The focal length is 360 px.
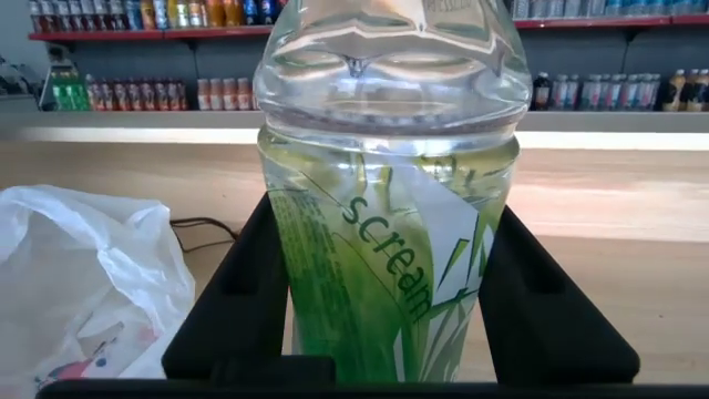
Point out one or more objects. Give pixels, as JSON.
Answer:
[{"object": "bottle", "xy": [388, 222]}]

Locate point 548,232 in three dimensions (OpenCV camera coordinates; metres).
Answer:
(0.268, 0.043, 0.496)

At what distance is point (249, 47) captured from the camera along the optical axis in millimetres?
2135

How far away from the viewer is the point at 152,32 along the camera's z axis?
190.7 cm

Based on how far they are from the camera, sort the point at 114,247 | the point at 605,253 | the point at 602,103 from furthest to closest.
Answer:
1. the point at 602,103
2. the point at 605,253
3. the point at 114,247

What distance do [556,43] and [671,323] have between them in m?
2.07

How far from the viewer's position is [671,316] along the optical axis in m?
0.35

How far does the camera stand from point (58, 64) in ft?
6.70

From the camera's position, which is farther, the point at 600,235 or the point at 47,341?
the point at 600,235

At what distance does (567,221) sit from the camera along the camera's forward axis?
48.6cm

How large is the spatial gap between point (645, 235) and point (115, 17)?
2411 mm

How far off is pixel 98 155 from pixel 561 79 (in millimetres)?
2120

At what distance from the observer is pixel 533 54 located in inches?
77.99

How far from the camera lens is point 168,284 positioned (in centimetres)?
26.9

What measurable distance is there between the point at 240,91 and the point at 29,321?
191.3cm

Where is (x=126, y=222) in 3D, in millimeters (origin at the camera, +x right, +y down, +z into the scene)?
(-187, 18, 295)

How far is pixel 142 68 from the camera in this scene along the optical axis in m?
2.21
